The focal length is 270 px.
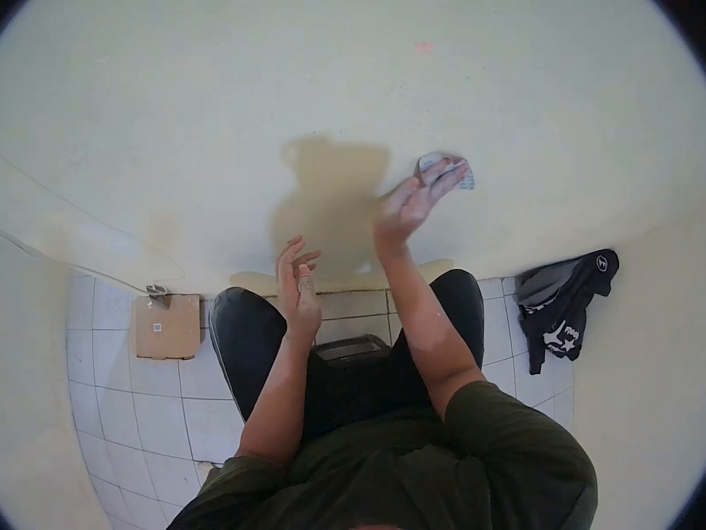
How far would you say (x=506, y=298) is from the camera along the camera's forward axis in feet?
3.638

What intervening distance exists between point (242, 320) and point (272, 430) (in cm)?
24.5

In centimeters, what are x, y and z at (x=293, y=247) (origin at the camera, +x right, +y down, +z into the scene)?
(-9.1, -2.7, 41.1)

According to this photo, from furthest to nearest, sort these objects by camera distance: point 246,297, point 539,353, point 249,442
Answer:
1. point 539,353
2. point 246,297
3. point 249,442

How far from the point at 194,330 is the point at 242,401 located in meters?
0.576

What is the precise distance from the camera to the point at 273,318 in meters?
0.534

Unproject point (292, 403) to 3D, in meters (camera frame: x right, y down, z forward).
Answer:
(-0.092, 0.215, 0.374)

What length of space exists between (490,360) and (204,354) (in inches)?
49.49

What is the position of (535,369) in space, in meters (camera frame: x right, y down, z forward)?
(0.885, 0.491, 1.017)

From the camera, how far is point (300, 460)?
0.322 m

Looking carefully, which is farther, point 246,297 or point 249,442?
point 246,297

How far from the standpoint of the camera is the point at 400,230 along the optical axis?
385 millimetres

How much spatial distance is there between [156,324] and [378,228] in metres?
0.960

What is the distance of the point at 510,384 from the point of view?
103.4 cm

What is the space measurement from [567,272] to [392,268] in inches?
38.22

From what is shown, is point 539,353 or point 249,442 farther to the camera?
point 539,353

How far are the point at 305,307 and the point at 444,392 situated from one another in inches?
9.87

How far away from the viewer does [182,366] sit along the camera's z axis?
0.877m

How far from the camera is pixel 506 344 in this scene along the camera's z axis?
108.1cm

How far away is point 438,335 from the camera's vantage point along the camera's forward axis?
0.390 metres

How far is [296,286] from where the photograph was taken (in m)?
0.400

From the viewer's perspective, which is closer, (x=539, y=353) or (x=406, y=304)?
(x=406, y=304)

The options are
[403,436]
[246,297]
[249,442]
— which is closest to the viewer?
[403,436]
